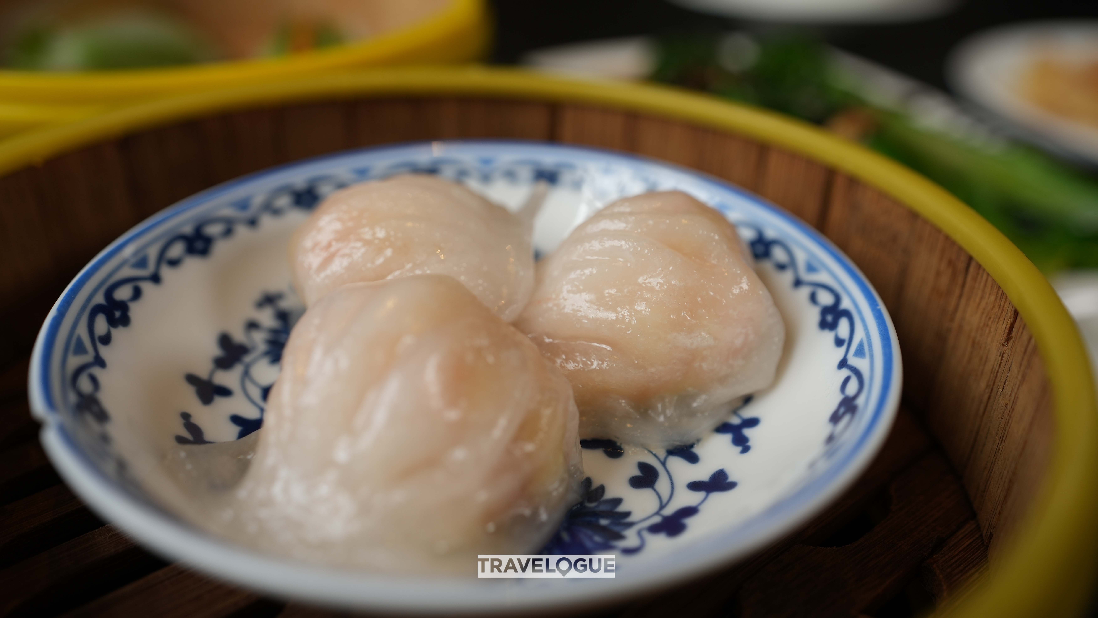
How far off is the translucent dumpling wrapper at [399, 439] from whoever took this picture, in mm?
134
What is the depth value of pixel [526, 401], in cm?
14.2
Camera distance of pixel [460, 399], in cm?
13.6
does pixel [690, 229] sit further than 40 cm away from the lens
no
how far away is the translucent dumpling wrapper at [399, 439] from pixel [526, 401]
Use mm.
19
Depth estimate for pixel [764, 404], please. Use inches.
6.6
